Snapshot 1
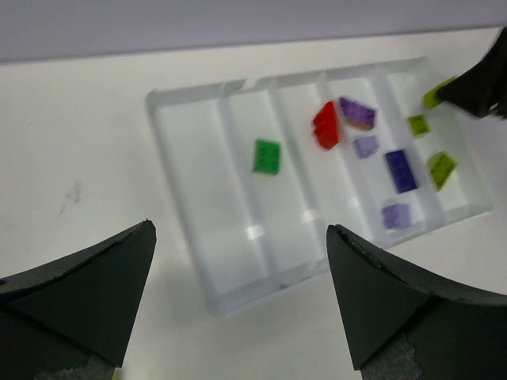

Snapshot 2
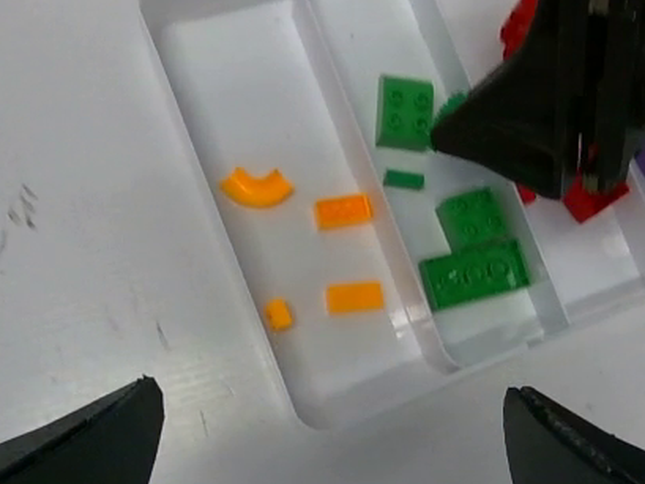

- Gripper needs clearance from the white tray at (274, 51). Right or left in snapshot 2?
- Right.
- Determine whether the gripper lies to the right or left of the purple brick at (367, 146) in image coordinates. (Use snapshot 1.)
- Left.
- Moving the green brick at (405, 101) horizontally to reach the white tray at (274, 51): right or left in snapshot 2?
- Left.
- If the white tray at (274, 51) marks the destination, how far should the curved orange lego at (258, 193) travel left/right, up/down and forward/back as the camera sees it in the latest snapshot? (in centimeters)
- 0.7 cm to the right, then 9.5 cm up, then 2.4 cm forward.
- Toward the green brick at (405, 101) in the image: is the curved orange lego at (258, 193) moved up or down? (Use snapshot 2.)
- Up.
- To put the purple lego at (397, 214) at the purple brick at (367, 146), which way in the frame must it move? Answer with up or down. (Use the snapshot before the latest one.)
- Up.
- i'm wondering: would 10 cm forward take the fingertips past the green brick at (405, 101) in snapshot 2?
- No.
